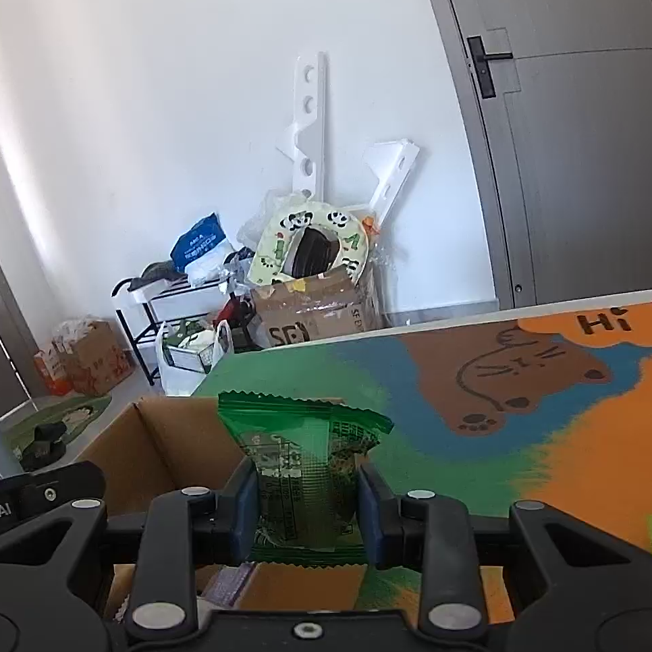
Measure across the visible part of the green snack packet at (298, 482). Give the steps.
True span ≈ 4.4 cm
Endpoints: (291, 563), (306, 400)
Apparent span = √((306 - 291)² + (563 - 400)²) = 164 px
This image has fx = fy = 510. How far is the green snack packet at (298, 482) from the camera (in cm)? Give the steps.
Distance = focal length × true span / apparent span = 510 × 4.4 / 164 = 13.7 cm
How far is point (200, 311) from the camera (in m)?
2.148
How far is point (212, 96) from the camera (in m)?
1.778
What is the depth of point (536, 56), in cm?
139.9
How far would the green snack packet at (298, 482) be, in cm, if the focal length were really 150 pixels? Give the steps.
Distance = focal length × true span / apparent span = 150 × 4.4 / 164 = 4.0 cm
